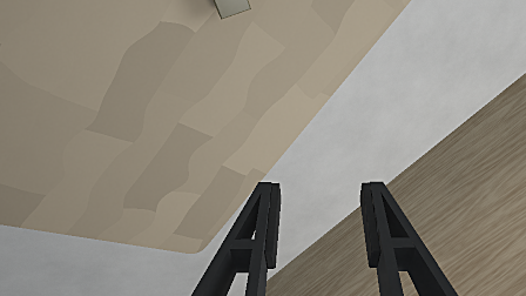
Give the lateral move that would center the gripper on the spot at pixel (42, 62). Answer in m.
That's 0.214 m to the left.
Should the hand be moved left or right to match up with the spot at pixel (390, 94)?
Right.
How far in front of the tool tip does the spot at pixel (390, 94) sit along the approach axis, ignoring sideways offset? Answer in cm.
Still 28.6 cm.
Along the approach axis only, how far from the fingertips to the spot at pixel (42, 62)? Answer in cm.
Around 17.6 cm forward.
